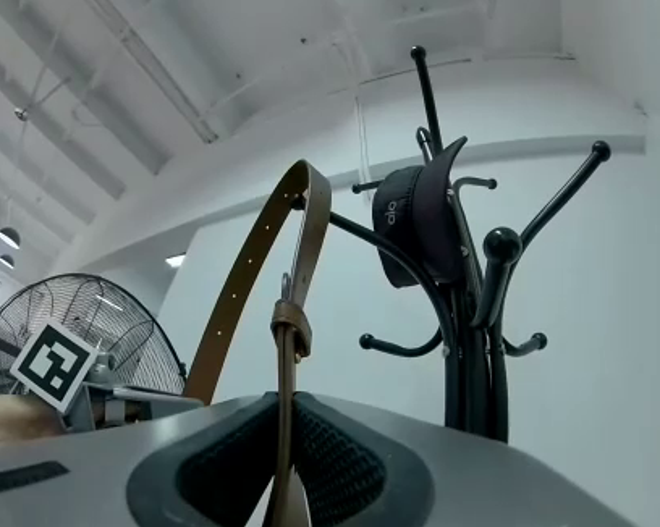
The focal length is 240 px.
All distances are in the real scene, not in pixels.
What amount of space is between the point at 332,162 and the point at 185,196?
47.30 inches

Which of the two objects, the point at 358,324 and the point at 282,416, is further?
the point at 358,324

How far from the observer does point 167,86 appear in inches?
62.63

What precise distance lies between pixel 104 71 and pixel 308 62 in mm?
2194

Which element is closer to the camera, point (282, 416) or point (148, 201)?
point (282, 416)

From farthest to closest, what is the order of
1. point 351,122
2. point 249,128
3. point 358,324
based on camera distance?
point 249,128 → point 351,122 → point 358,324

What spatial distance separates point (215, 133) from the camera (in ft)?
6.62

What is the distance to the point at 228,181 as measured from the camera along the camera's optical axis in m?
1.41

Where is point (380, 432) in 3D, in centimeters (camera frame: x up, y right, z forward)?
(-5.5, 1.8, 7.1)

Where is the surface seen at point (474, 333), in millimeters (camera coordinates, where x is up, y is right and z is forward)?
(-63, 136, 213)

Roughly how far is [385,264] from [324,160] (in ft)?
3.20

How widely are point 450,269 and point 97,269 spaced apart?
326.4cm

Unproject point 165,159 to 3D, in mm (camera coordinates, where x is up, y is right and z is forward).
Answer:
(1410, -2096, 2609)

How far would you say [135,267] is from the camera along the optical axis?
182.9 centimetres

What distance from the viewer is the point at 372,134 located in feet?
3.71

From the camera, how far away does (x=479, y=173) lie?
0.82 metres

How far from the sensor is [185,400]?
19.2 centimetres

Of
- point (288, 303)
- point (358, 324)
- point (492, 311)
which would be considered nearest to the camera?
point (288, 303)

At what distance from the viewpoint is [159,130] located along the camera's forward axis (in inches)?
86.61

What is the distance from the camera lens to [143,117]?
6.706ft

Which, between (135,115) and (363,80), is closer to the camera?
(363,80)

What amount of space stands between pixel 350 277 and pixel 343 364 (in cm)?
27.1

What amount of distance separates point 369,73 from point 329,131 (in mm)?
698
